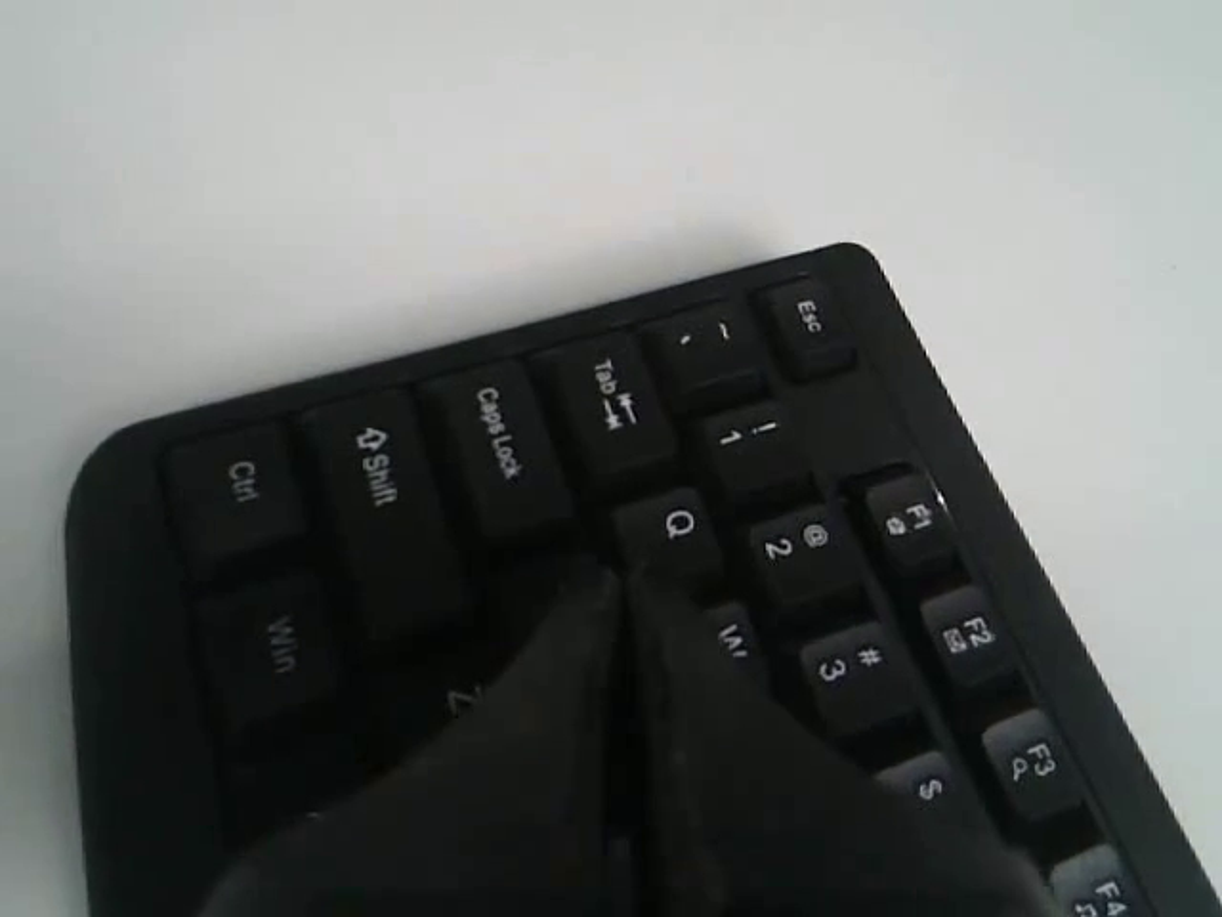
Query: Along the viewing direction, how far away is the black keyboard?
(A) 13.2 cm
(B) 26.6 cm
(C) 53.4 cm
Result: (A)
